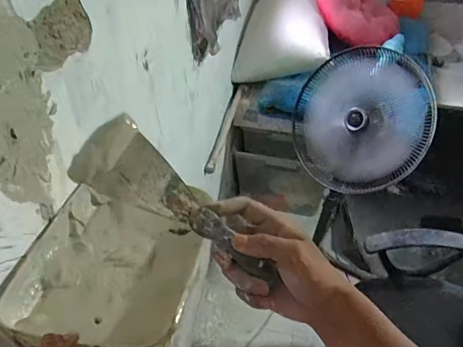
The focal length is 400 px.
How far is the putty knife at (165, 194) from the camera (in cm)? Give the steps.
Edges: (106, 121), (272, 288)
Physical size across the line of sight ~ 22.2 cm
Size in pixels = sqrt((272 - 106)**2 + (288 - 121)**2) = 235 px
Distance = focal length * physical size / size in pixels = 400 * 22.2 / 235 = 37.8 cm
